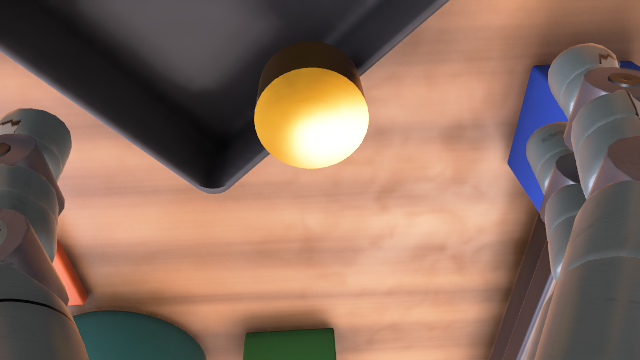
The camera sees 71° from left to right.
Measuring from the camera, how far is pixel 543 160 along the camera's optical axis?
123mm

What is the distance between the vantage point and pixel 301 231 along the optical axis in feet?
0.930

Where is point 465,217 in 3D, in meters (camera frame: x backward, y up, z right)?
(-0.282, -0.023, 0.091)

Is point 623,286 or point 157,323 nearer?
point 623,286

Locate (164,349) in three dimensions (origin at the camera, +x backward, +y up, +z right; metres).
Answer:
(-0.313, -0.118, -0.108)

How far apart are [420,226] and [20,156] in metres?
0.229

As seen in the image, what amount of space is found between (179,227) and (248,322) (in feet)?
0.337

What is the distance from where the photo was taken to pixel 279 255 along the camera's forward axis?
0.296 meters

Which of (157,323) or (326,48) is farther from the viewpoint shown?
(157,323)

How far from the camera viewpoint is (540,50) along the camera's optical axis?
0.716 feet

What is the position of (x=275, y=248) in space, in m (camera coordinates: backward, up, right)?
(-0.292, -0.044, -0.029)

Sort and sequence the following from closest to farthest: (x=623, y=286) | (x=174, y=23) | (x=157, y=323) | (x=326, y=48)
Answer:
(x=623, y=286) → (x=326, y=48) → (x=174, y=23) → (x=157, y=323)

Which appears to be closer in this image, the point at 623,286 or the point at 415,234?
the point at 623,286

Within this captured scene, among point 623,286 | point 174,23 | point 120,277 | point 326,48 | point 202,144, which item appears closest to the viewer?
point 623,286

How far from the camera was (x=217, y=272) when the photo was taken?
0.303 m

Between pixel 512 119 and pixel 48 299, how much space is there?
23.0 centimetres

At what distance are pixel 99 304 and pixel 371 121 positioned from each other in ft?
0.762

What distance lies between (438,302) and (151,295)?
0.675 feet

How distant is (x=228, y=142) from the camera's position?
0.234 meters

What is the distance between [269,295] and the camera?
319 mm

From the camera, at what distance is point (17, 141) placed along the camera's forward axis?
106 mm

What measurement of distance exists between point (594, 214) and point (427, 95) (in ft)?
0.563

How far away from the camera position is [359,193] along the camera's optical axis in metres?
0.267
